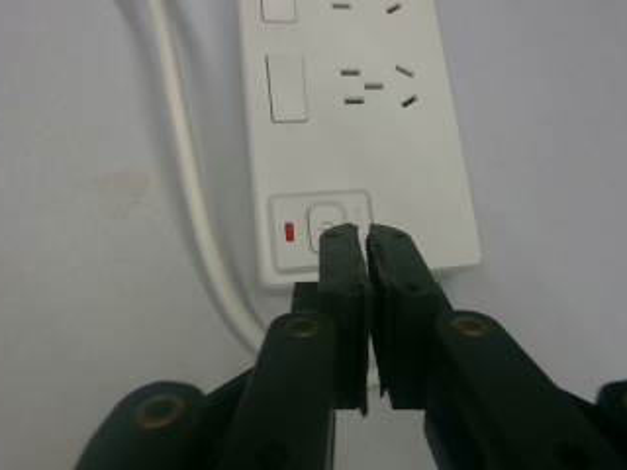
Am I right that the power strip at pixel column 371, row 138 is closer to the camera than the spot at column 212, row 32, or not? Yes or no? yes
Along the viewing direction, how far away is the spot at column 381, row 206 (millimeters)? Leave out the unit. 160
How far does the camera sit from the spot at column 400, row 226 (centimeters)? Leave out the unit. 15.9
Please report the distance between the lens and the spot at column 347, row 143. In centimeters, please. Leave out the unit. 16.3
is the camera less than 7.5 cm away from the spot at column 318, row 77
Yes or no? no
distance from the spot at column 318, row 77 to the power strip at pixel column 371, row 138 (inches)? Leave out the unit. 1.3
